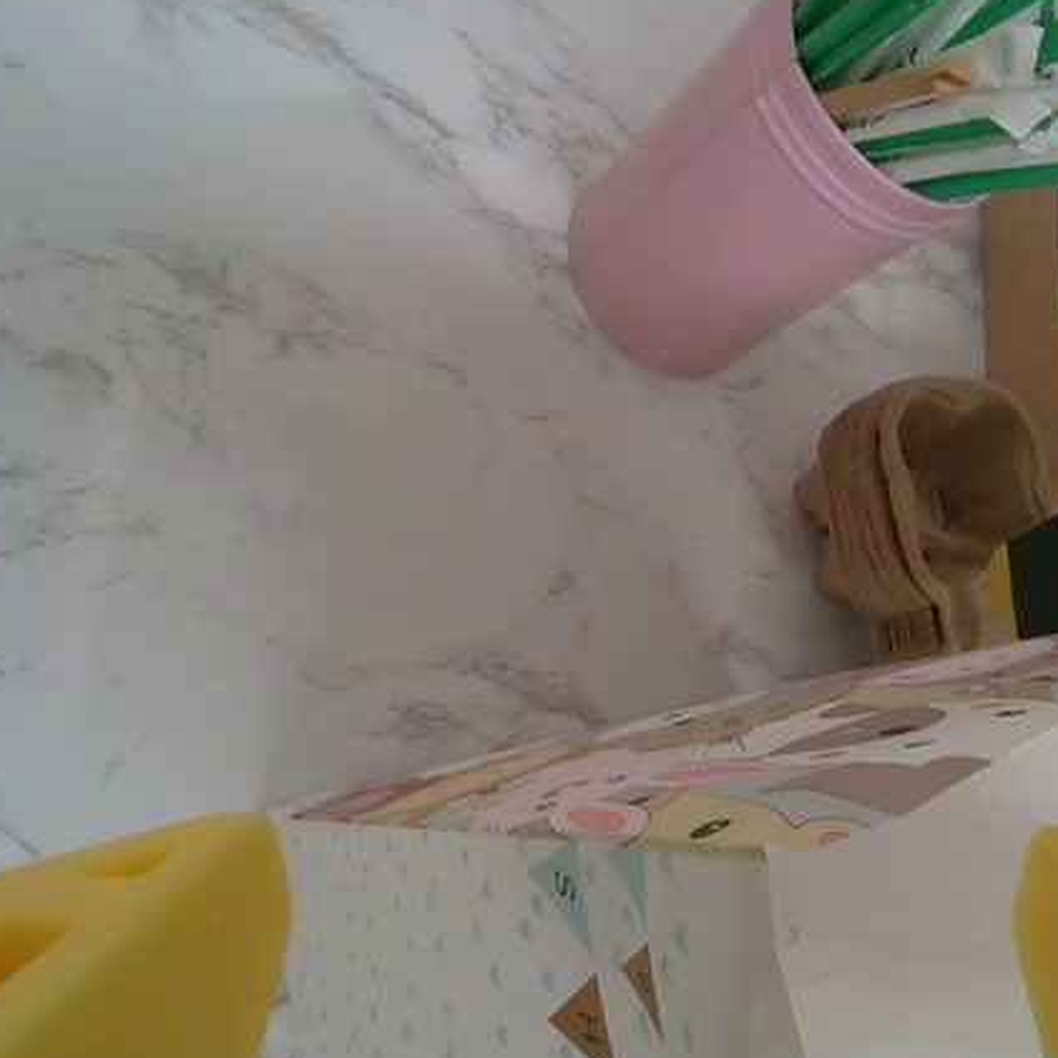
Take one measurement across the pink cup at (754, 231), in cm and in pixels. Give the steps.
True size ≈ 9.4 cm
Opposite edges: (661, 114), (813, 305)
Size in the image = √((813 - 661)² + (305 - 114)²) = 244 px
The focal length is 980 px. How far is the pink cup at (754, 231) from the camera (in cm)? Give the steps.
Depth = focal length × true size / size in the image = 980 × 9.4 / 244 = 37.8 cm
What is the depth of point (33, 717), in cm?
29.8
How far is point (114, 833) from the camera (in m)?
0.301
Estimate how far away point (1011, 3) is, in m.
0.282
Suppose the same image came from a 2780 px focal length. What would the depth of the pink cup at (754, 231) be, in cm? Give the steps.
Depth = focal length × true size / size in the image = 2780 × 9.4 / 244 = 107.1 cm
